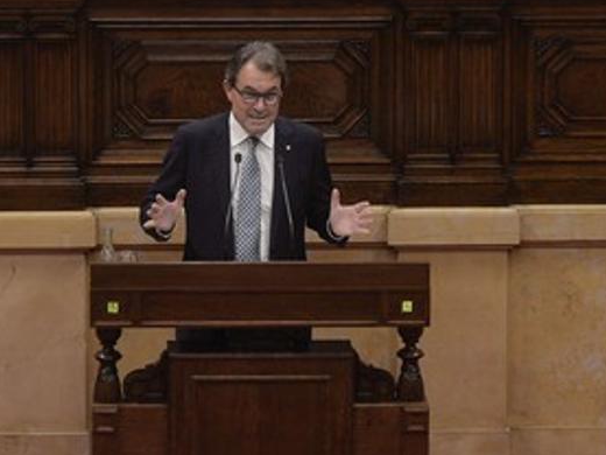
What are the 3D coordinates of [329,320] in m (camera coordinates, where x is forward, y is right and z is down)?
(15.76, 0.08, 0.27)

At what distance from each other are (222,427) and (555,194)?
3.36 meters

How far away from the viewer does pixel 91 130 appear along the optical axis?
62.0 ft

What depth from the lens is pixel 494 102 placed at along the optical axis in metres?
18.9

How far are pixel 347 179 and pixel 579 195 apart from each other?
2.76 feet

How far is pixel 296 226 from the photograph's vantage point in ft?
54.7

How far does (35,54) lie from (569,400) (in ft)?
7.40

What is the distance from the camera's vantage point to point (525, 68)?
18951 millimetres

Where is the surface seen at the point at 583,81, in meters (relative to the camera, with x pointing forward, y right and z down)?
(19.00, 0.99, -0.52)

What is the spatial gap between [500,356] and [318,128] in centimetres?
102

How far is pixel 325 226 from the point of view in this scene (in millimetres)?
16752

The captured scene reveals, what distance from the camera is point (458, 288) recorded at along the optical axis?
739 inches

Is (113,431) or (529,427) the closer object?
(113,431)

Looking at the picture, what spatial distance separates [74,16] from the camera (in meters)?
18.7

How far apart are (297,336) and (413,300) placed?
581 mm

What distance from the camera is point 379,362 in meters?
19.0

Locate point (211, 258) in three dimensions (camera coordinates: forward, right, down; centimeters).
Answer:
(1656, -28, 10)

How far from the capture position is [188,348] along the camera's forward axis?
1612cm

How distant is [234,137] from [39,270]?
2.18 metres

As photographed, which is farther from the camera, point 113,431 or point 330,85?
point 330,85
